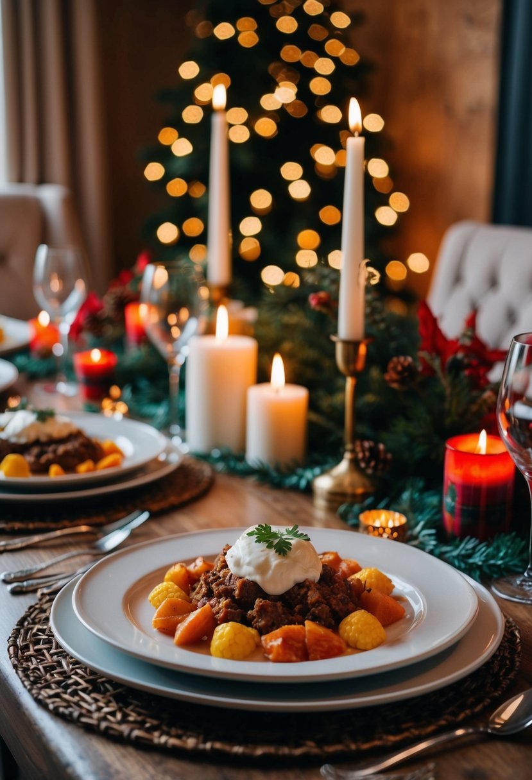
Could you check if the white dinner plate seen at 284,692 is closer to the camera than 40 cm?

no

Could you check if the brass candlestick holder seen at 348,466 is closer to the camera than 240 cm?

yes

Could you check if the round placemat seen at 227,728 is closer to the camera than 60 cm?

no

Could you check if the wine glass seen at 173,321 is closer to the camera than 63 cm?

no

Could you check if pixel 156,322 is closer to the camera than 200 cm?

yes

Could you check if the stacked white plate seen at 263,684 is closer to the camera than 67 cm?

no

